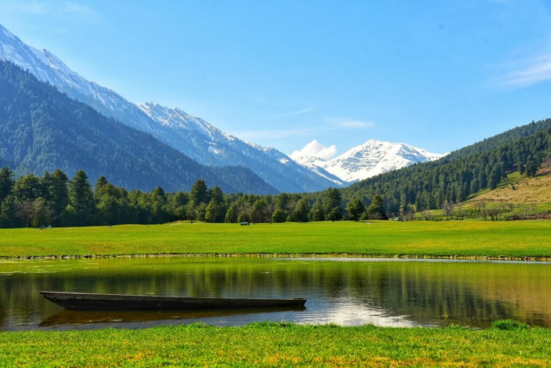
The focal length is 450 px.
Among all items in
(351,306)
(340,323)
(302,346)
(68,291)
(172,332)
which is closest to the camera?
(302,346)

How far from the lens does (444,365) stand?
17.2 m

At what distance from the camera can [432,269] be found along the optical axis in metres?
58.9

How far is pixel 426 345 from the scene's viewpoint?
816 inches

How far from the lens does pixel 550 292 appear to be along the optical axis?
3975cm

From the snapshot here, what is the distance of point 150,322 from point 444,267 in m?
43.0

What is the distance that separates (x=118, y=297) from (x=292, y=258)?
44390 millimetres

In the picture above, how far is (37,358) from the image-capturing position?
744 inches

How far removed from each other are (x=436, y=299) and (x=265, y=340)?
828 inches

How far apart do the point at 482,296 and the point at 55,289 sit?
131ft

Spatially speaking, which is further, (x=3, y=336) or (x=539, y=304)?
(x=539, y=304)

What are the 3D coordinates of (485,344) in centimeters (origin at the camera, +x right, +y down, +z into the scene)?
(971, 742, 2083)

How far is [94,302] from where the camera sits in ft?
116

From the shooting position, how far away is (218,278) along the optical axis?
51750mm

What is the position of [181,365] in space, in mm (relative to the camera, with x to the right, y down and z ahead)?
(-3672, 7062, 17531)

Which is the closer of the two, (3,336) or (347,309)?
(3,336)

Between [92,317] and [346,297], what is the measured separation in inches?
820

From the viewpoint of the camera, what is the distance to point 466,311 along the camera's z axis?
3291 cm

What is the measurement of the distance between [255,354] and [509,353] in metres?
10.7

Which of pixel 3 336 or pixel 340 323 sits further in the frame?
pixel 340 323

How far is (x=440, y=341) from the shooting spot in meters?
21.5

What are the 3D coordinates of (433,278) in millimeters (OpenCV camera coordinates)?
(17444, 10455, 49625)

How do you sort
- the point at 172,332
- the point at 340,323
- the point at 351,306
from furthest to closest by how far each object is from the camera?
the point at 351,306, the point at 340,323, the point at 172,332
